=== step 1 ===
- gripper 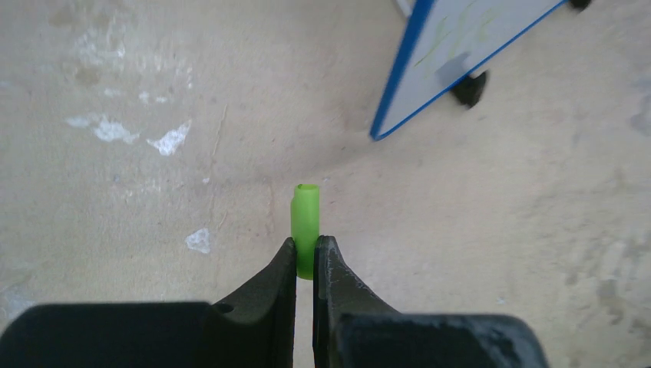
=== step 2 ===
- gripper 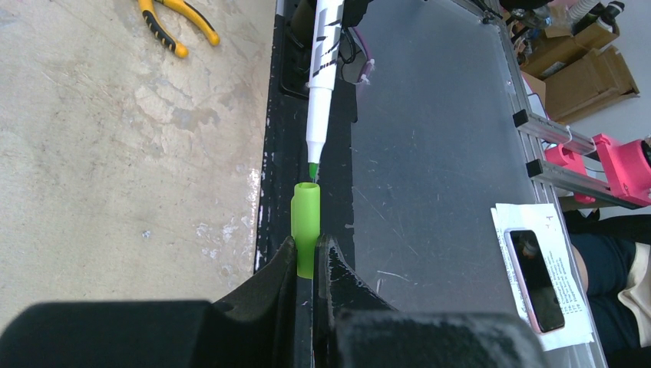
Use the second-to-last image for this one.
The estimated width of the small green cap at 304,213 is 1.2 cm.
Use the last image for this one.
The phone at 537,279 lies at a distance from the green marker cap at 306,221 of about 51.3 cm.
